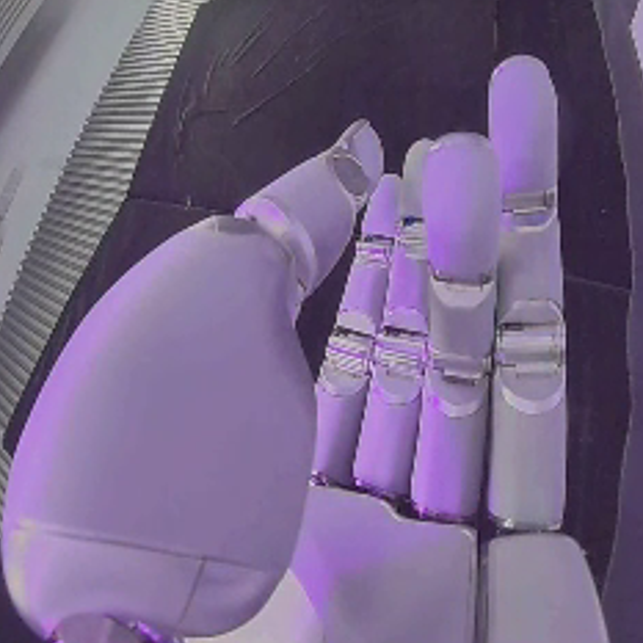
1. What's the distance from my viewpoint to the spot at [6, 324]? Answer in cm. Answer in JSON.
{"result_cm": 117.4}
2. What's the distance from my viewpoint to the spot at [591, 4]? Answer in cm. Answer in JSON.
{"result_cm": 81.8}
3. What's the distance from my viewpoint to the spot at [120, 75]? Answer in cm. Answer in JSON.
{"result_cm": 129.3}
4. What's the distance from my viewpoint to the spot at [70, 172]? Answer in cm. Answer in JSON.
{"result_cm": 124.4}
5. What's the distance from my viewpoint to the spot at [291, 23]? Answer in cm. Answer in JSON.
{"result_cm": 105.4}
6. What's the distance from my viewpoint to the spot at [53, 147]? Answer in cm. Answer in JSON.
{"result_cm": 143.1}
